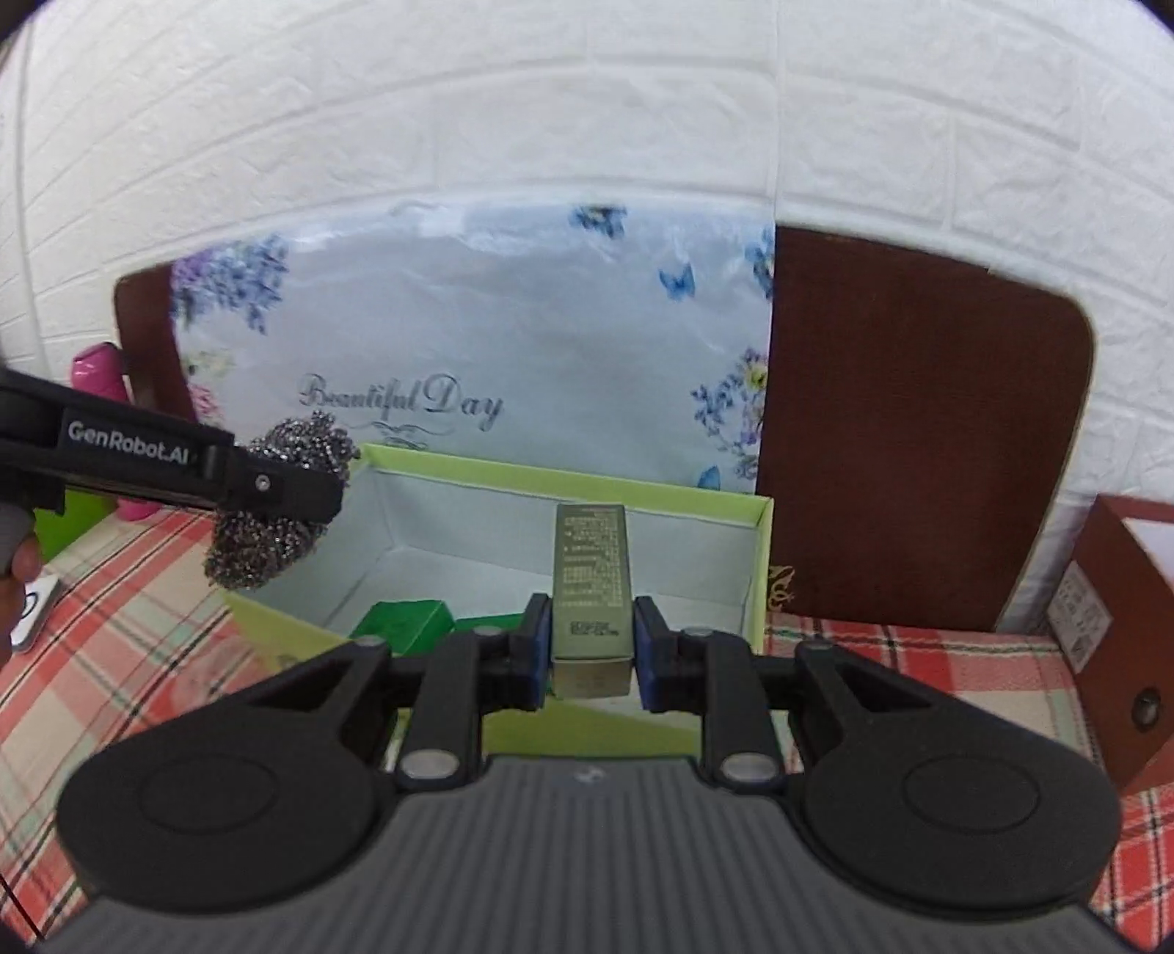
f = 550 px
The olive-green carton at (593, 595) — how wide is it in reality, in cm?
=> 2.0 cm.
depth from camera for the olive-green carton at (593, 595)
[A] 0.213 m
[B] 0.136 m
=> B
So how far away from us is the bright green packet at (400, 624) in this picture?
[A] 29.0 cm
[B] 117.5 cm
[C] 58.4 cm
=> A
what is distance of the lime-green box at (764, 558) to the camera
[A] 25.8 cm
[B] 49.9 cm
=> A
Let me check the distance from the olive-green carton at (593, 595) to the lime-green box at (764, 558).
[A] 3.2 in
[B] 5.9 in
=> B
